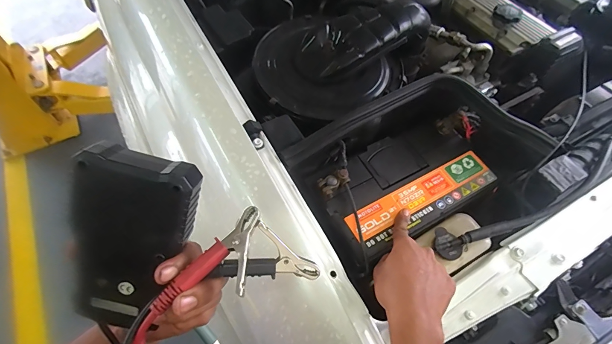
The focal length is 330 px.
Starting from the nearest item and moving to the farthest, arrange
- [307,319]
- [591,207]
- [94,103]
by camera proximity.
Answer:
[307,319] → [591,207] → [94,103]

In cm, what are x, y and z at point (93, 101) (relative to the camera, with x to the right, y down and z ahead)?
(-112.6, -37.2, 174.2)

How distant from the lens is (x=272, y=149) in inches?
20.52

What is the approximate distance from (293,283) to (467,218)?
0.304m

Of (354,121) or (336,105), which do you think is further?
(336,105)

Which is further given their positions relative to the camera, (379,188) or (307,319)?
(379,188)

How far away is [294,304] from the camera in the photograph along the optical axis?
1.374 ft

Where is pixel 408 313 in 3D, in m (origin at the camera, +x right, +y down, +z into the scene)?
(0.110, 0.152, 0.354)

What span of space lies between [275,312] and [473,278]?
0.292 metres

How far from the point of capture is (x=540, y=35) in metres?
0.778

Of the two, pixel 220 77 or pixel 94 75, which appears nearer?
pixel 220 77

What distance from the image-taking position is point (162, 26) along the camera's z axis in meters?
0.589

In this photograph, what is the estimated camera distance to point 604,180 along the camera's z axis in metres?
0.586

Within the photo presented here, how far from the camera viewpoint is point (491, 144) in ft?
1.924

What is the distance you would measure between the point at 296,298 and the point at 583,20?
103.5 cm

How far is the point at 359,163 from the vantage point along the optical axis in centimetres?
56.1

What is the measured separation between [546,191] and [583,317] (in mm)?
197

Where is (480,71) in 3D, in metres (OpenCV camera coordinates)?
(0.407, -0.233, 0.766)

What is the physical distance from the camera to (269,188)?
46.0 cm

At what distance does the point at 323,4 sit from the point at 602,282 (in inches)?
43.25

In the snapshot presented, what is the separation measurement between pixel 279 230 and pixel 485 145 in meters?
0.409

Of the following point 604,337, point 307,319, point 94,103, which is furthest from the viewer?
point 94,103

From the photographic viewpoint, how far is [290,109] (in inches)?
24.08
